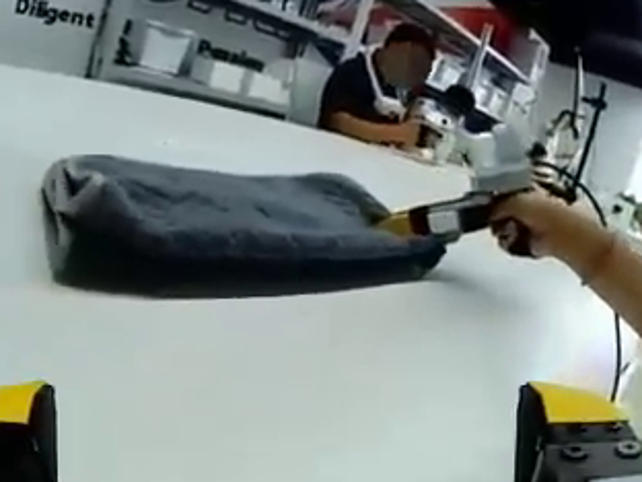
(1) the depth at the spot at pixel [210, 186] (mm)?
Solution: 373 millimetres.
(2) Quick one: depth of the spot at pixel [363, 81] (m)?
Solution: 1.673 metres.
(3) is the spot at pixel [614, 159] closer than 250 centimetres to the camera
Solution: No.
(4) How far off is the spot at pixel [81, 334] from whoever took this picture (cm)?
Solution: 19.3 centimetres.
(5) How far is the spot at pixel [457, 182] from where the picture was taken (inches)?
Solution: 54.5 inches.
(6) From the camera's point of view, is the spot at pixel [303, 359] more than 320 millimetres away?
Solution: No.
